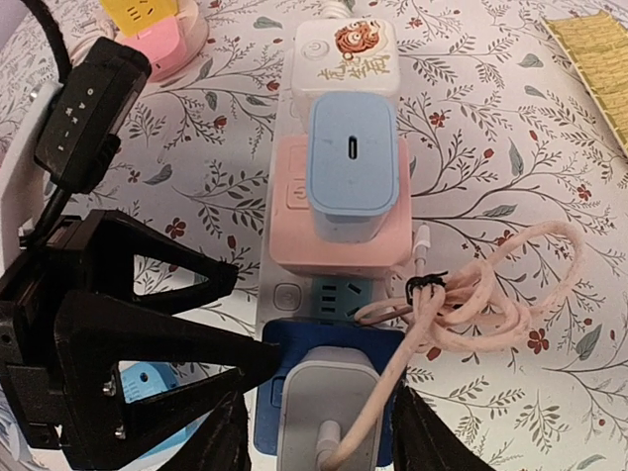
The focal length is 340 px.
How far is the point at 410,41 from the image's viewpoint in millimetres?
260

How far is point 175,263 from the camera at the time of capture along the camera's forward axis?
16.9cm

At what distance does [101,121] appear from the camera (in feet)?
0.29

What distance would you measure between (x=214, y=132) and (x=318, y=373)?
8.56 inches

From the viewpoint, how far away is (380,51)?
15.5cm

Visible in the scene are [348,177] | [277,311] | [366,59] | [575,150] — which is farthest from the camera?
[575,150]

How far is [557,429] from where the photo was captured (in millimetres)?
175

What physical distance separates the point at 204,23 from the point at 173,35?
58 millimetres

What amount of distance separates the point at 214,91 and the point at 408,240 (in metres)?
0.23

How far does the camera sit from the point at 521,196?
0.22m

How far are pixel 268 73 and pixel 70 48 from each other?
31.6 cm

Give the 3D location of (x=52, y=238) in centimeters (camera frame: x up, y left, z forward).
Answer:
(-0.2, 10.8, 11.1)

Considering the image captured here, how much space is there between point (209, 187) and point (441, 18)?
267 millimetres

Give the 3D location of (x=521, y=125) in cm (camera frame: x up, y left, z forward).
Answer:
(9.0, -17.0, 23.1)

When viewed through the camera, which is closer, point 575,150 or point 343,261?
point 343,261

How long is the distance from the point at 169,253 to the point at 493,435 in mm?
238

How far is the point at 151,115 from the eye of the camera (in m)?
0.27

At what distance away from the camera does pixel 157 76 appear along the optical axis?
27.4 centimetres

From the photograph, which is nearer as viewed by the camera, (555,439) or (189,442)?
(189,442)

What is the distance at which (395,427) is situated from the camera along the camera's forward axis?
0.08 metres

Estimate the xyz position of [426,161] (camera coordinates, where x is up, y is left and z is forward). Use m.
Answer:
(0.053, -0.081, 0.232)

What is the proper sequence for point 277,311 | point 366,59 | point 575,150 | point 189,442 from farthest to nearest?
point 575,150 → point 277,311 → point 366,59 → point 189,442

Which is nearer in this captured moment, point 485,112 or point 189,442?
point 189,442
